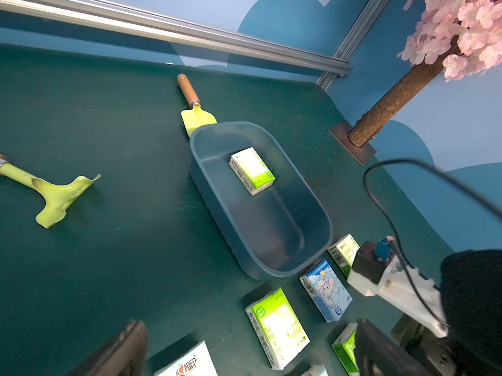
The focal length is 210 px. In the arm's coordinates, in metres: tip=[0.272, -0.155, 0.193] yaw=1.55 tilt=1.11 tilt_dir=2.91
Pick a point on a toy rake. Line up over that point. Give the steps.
Toy rake: at (51, 194)
Going straight down, the gripper lands at: (186, 341)
Error right in the picture ≈ -0.173 m
Error up in the picture ≈ 0.127 m
Picture right, in the arm's axes = (cos(yaw), sin(yaw)) = (cos(1.55), sin(1.55)) = (0.021, 1.000)
Picture up, in the arm's axes = (-sin(yaw), cos(yaw)) = (-1.000, 0.021)
Move = error right × picture right + error up × picture up = -0.173 × (0.021, 1.000) + 0.127 × (-1.000, 0.021) = (-0.131, -0.170) m
New position = tip + move = (0.272, -0.155) + (-0.131, -0.170) = (0.141, -0.325) m
Length of the move = √((-0.131)² + (-0.170)²) = 0.215 m
Lined up before moving (within 0.02 m)? 0.215 ≥ 0.02, so no
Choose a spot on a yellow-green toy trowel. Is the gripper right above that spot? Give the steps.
Yellow-green toy trowel: at (196, 112)
Going straight down, the gripper lands at: (186, 341)
Error right in the picture ≈ -0.041 m (as if seen from straight overhead; perspective puts the point's pixel right of the landing spot)
Error up in the picture ≈ 0.338 m
Picture right, in the arm's axes = (cos(yaw), sin(yaw)) = (cos(1.55), sin(1.55)) = (0.021, 1.000)
Picture up, in the arm's axes = (-sin(yaw), cos(yaw)) = (-1.000, 0.021)
Move = error right × picture right + error up × picture up = -0.041 × (0.021, 1.000) + 0.338 × (-1.000, 0.021) = (-0.339, -0.034) m
New position = tip + move = (0.272, -0.155) + (-0.339, -0.034) = (-0.067, -0.189) m
Length of the move = √((-0.339)² + (-0.034)²) = 0.341 m
Lined up (within 0.02 m)? 0.341 ≥ 0.02, so no
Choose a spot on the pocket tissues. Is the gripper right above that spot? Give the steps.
Pocket tissues: at (252, 170)
Going straight down, the gripper lands at: (186, 341)
Error right in the picture ≈ 0.065 m
Error up in the picture ≈ 0.228 m
Picture right, in the arm's axes = (cos(yaw), sin(yaw)) = (cos(1.55), sin(1.55)) = (0.021, 1.000)
Picture up, in the arm's axes = (-sin(yaw), cos(yaw)) = (-1.000, 0.021)
Move = error right × picture right + error up × picture up = 0.065 × (0.021, 1.000) + 0.228 × (-1.000, 0.021) = (-0.227, 0.070) m
New position = tip + move = (0.272, -0.155) + (-0.227, 0.070) = (0.045, -0.085) m
Length of the move = √((-0.227)² + 0.070²) = 0.238 m
Lined up (within 0.02 m)? 0.238 ≥ 0.02, so no
